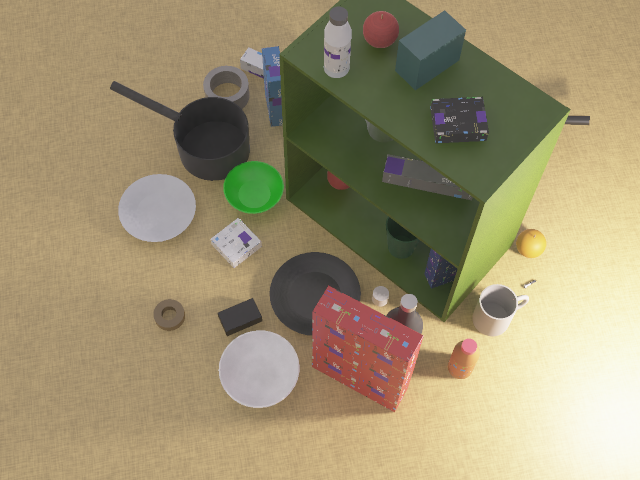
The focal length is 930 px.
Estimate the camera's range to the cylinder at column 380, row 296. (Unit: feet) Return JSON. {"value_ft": 6.5}
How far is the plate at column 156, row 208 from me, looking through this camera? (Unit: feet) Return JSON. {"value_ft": 6.9}
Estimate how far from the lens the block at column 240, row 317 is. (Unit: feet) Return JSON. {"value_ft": 6.5}
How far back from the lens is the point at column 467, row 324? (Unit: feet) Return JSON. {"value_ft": 6.6}
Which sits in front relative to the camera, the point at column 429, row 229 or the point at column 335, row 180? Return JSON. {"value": "point at column 429, row 229"}
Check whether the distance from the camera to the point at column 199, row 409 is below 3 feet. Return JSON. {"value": false}
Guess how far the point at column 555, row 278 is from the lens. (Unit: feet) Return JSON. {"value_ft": 6.7}
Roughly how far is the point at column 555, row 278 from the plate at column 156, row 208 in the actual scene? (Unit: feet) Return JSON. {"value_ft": 3.0}
